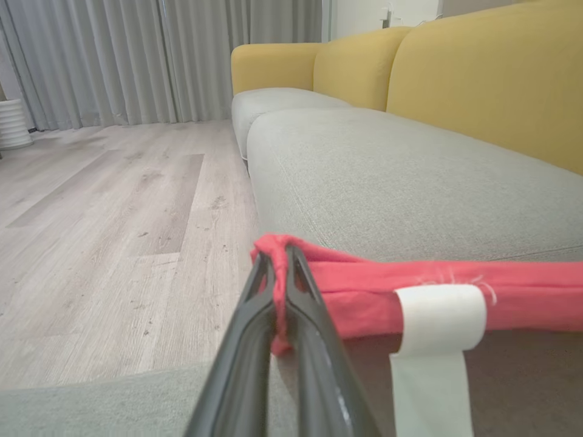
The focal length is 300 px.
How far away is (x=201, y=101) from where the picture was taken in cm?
313.9

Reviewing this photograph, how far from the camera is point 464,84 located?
0.89 meters

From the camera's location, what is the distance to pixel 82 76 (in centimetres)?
282.3

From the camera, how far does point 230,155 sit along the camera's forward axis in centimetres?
196.4

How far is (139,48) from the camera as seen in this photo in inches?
111.20

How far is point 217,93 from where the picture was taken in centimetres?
314.7

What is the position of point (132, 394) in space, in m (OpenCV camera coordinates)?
(-0.098, 0.109, 0.172)

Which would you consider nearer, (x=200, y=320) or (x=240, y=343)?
(x=240, y=343)

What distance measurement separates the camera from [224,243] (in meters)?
0.99

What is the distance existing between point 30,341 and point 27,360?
0.190 feet

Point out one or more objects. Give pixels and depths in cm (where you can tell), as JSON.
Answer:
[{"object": "white planter", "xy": [11, 124], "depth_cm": 219.2}, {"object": "garment", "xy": [558, 297]}, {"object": "grey sofa seat", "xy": [406, 182], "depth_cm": 46.5}]

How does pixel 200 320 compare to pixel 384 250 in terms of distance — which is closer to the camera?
pixel 384 250

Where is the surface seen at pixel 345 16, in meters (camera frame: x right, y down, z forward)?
(0.437, -1.645, 2.465)

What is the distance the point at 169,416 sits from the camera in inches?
6.29

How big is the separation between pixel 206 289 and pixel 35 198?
1.18 meters

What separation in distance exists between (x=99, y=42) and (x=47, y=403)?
11.597 feet

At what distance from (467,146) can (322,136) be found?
32.2 cm
